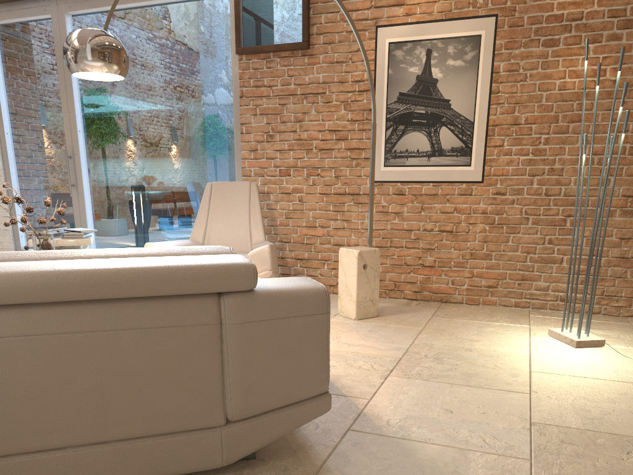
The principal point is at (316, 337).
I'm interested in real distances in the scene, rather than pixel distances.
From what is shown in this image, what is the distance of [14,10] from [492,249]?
5273 mm

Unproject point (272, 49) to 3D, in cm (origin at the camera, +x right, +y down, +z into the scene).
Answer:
(-37, -242, 453)

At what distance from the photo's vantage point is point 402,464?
6.35ft

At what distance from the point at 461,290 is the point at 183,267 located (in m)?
3.36

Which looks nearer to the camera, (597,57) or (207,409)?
(207,409)

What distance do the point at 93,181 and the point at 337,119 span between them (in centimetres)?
279

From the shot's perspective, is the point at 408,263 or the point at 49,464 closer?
the point at 49,464

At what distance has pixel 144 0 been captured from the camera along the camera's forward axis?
4916mm

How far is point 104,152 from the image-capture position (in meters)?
5.56

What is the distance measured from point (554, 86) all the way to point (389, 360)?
2516mm

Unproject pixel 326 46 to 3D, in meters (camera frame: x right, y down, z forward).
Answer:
(0.08, -2.40, 4.42)

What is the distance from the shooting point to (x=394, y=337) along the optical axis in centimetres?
356

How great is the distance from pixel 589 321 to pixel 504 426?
60.6 inches

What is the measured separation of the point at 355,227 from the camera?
4.72 m

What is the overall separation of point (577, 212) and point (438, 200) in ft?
3.44

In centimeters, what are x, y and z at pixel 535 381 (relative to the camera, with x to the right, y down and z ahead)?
(112, 22, 276)

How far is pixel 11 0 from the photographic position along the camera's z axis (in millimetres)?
5390

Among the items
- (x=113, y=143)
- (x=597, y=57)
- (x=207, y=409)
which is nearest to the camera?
(x=207, y=409)

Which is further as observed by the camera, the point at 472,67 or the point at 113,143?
the point at 113,143

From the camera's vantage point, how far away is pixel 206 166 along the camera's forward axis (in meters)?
5.19

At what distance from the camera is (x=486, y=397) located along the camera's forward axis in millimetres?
2554

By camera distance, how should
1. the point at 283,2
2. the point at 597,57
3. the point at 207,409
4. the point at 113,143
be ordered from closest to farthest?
the point at 207,409, the point at 597,57, the point at 283,2, the point at 113,143

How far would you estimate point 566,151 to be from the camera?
4.01m
